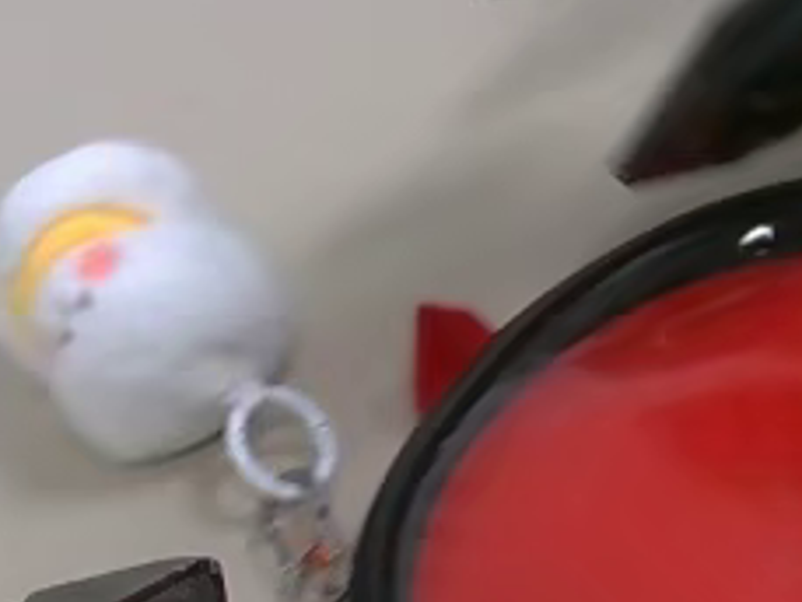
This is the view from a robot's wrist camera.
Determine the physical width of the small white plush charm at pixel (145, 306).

4.4 cm

